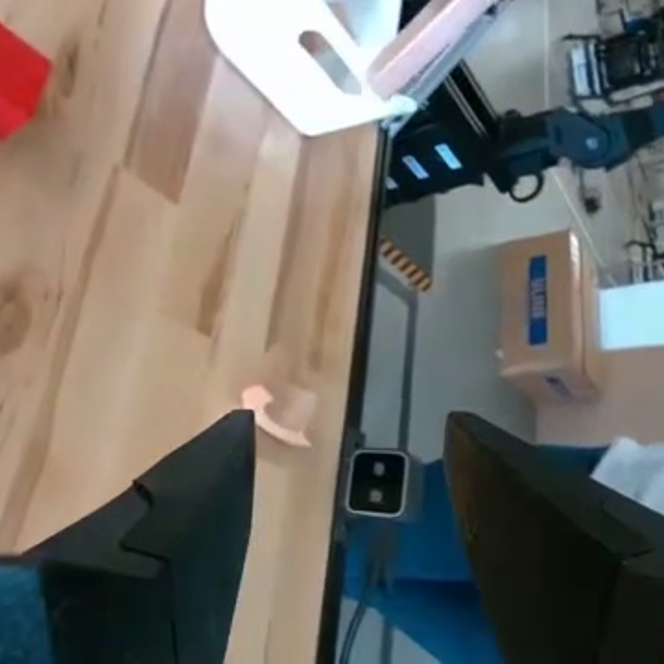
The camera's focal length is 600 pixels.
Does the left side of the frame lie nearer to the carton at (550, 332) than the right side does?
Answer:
no
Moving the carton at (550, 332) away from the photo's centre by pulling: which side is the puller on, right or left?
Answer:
right
